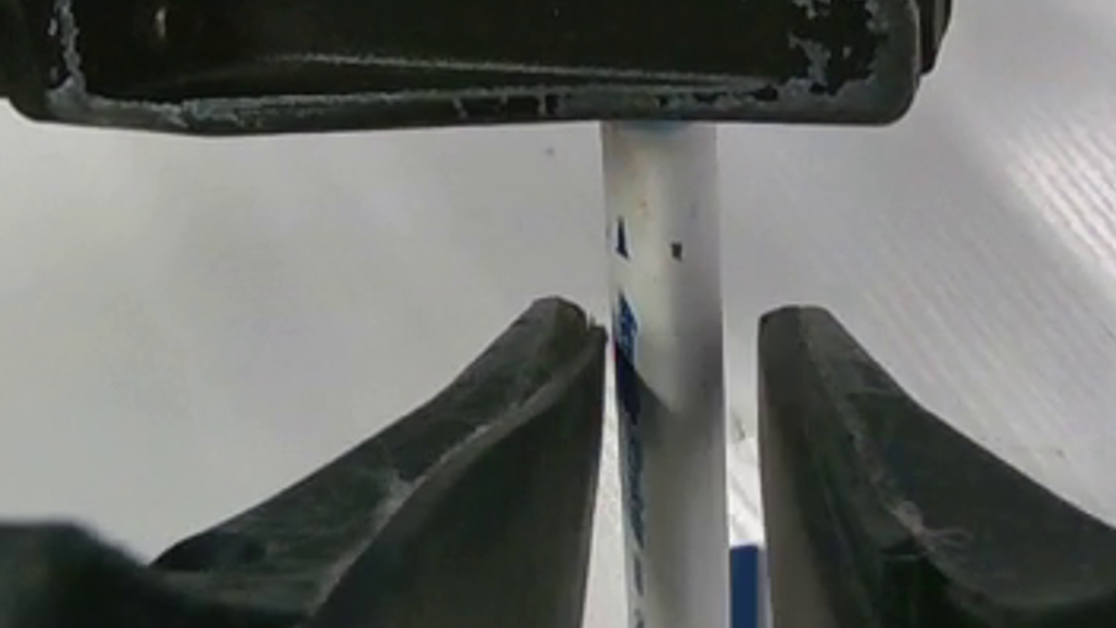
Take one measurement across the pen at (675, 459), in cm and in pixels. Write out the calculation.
True span ≈ 1.1 cm
Edge pixels: (621, 462), (725, 458)
Span in pixels = √((725 - 621)² + (462 - 458)²) = 104 px
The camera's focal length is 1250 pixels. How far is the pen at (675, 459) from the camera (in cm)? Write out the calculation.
Depth = focal length × true span / span in pixels = 1250 × 1.1 / 104 = 13.2 cm
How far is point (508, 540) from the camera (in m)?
0.082
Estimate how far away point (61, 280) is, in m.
0.399
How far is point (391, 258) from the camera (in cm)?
34.8
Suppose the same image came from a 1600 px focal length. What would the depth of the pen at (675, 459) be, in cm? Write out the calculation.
Depth = focal length × true span / span in pixels = 1600 × 1.1 / 104 = 16.9 cm
